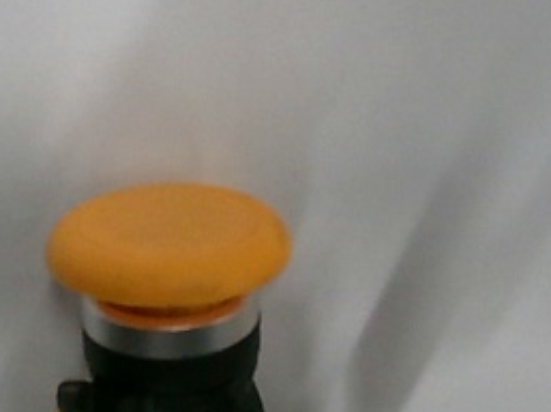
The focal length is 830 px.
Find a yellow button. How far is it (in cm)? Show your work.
Pixel: (176, 249)
Endpoints: (48, 249), (290, 249)
Apparent size = 290 − 48 = 242 px
Real size ≈ 4.1 cm
Depth = focal length × real size / apparent size = 830 × 4.1 / 242 = 14.1 cm
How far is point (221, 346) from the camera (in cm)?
13.9
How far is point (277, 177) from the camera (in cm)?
15.9
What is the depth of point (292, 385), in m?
0.173
